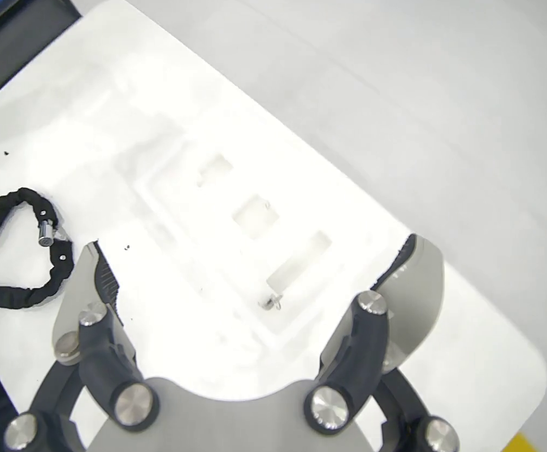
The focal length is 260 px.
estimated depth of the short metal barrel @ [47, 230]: 0.340 meters.
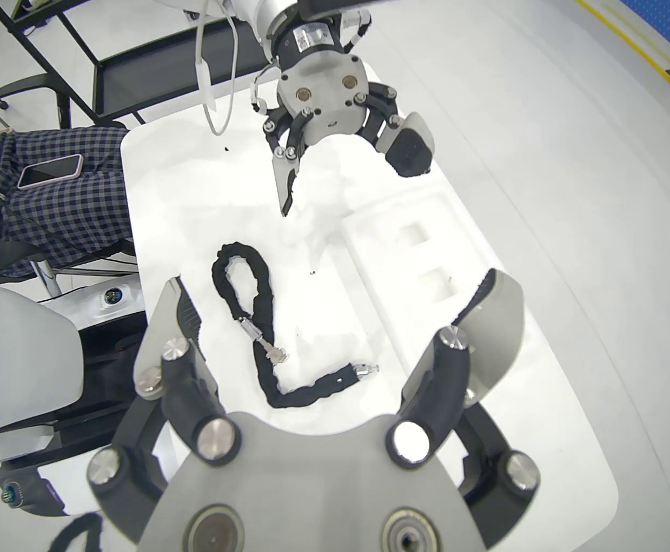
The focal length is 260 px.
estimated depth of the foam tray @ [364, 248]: 0.428 meters.
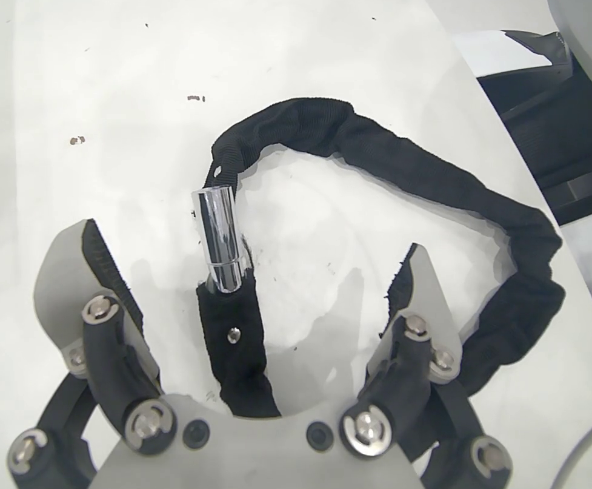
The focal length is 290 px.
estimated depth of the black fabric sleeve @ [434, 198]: 0.179 meters.
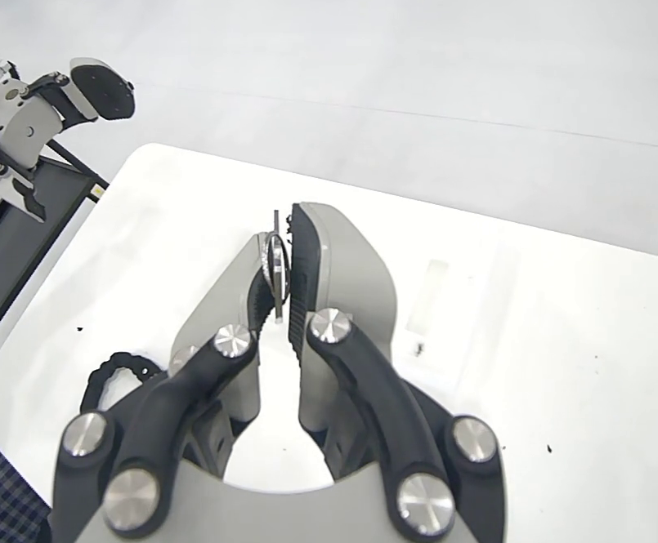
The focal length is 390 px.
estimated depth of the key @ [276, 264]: 0.112 meters.
